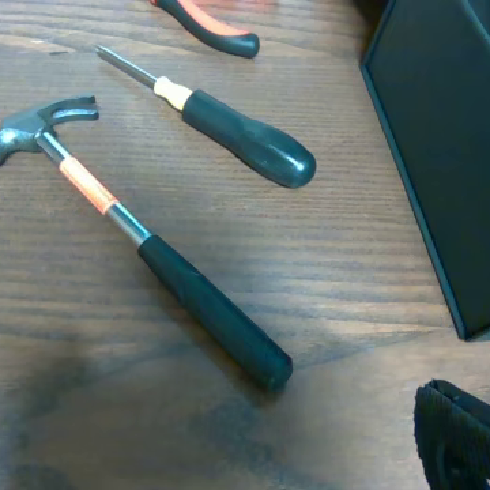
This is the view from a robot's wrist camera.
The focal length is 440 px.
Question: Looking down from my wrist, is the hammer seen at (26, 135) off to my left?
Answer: Yes

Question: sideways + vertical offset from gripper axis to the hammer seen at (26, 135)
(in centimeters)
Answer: Left by 8.6 centimeters and up by 2.6 centimeters

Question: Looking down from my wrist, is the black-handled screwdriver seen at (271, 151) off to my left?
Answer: No

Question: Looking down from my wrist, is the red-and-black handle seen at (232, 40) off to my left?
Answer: No

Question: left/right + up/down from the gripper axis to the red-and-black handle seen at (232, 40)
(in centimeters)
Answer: Right by 1.7 centimeters and up by 6.7 centimeters

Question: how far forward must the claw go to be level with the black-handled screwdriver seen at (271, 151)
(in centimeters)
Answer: Approx. 14.5 centimeters

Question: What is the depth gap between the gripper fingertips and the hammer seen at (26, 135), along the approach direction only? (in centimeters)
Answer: Approx. 14.7 centimeters

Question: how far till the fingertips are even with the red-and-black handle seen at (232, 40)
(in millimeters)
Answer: Approx. 222 millimeters

